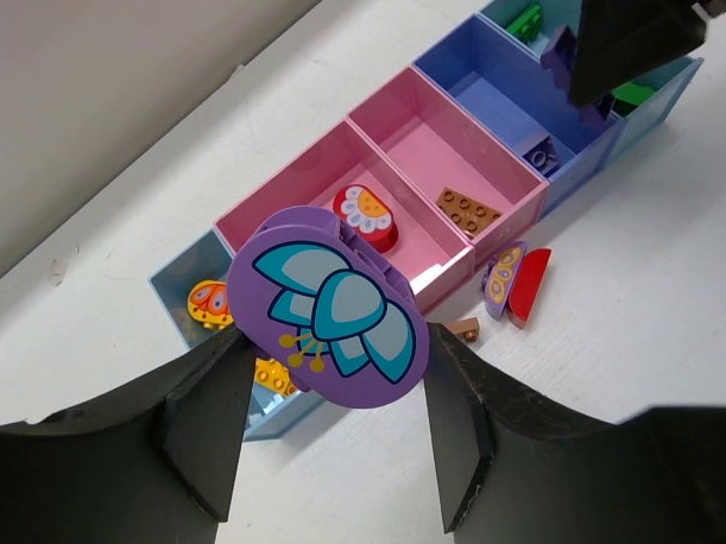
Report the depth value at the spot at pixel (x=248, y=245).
4.8 in, roughly.
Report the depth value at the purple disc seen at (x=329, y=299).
4.9 in, roughly.
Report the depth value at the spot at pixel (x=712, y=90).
16.6 in, roughly.
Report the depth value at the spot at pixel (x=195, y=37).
19.9 in, roughly.
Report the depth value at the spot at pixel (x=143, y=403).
3.2 in, roughly.
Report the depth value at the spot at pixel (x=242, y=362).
5.1 in, roughly.
